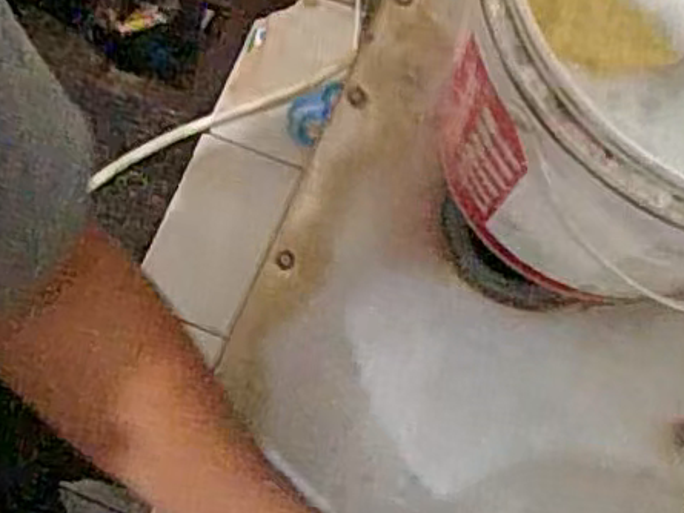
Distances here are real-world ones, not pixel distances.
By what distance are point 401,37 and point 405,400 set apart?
29.2 centimetres

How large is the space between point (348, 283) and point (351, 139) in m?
0.118

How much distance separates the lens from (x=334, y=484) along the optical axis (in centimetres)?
67.3

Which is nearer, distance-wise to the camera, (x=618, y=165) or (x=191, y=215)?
(x=618, y=165)

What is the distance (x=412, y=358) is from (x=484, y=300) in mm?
72

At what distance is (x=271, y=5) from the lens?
1.537 m

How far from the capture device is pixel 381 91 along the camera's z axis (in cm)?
74.9

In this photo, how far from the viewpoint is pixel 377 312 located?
2.319ft

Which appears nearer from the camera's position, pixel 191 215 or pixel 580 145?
pixel 580 145

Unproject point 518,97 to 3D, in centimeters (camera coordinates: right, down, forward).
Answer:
(8.8, -7.9, 45.7)

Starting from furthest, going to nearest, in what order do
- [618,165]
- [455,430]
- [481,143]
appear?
[455,430] > [481,143] > [618,165]

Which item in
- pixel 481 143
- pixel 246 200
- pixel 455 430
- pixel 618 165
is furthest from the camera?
pixel 246 200

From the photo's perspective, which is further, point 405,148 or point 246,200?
point 246,200

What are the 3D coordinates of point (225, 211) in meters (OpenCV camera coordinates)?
(-0.186, -0.072, 1.483)

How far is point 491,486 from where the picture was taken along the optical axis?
688 mm

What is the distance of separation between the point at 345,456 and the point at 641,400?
0.760 feet

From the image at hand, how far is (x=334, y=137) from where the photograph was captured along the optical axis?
739mm

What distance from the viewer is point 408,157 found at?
0.736 metres

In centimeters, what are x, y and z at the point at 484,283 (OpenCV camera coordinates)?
(11.1, 2.1, 71.4)

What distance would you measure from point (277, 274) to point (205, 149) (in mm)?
779

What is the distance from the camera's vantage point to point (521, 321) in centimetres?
71.3

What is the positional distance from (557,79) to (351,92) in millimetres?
338

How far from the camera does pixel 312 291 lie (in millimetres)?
707
